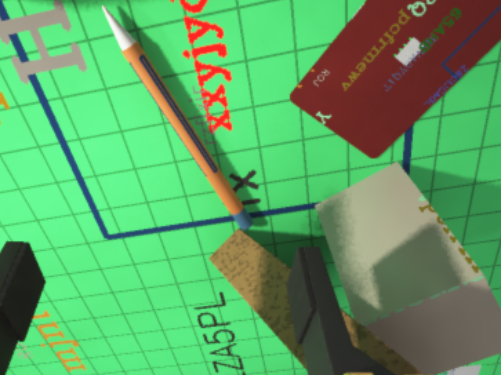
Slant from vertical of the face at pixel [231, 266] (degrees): 0
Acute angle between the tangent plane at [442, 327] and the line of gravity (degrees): 90
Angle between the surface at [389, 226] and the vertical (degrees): 0
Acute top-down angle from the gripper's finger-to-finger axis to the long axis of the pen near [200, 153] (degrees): 58
